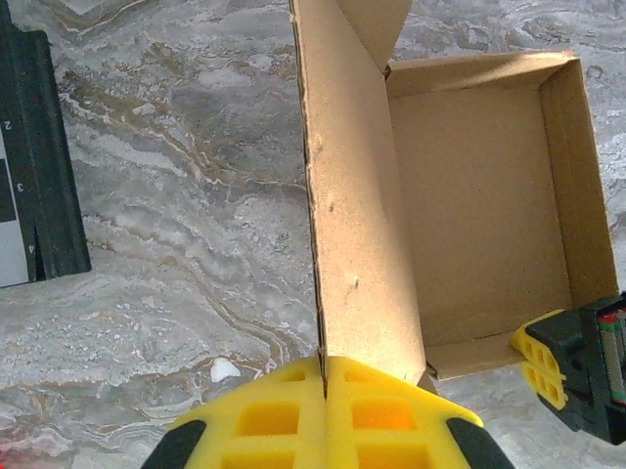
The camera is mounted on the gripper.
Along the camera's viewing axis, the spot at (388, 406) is 7.0 centimetres out.
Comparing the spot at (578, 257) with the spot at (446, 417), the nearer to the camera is the spot at (446, 417).
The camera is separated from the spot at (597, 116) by 30.7 centimetres.
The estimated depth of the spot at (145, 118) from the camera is 28.4 centimetres.
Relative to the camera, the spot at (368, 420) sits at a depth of 7.1 centimetres.
